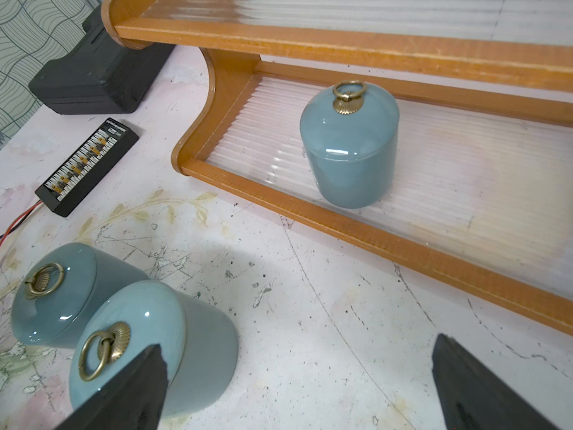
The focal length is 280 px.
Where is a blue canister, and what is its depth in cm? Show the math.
Pixel: (352, 114)
Opposite edges: (342, 207), (353, 81)
Size in the image = sqrt((353 - 342)**2 + (207 - 81)**2) = 126 px
Real size ~ 9.7 cm
Distance from the camera = focal length * real size / size in the image = 280 * 9.7 / 126 = 21.6 cm
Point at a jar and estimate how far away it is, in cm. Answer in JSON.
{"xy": [148, 315], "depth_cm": 17.8}
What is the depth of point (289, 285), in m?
0.258
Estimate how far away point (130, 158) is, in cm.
40.4
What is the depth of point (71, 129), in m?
0.482
